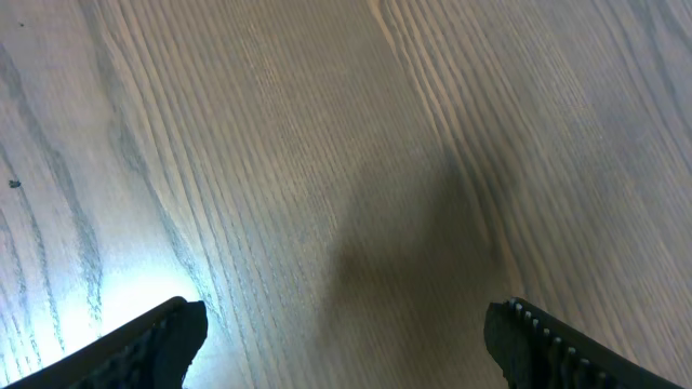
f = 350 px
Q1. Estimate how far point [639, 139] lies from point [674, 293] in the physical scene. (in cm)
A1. Close to 12.6 centimeters.

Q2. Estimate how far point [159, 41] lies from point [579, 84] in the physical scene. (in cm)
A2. Close to 32.9 centimeters.

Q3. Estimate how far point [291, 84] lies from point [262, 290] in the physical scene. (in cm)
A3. Close to 14.2 centimeters.

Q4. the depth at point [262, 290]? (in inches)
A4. Somewhere near 8.7 inches.

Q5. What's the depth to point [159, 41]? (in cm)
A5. I'd estimate 23.9 centimeters.

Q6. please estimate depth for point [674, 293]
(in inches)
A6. 10.7 inches.

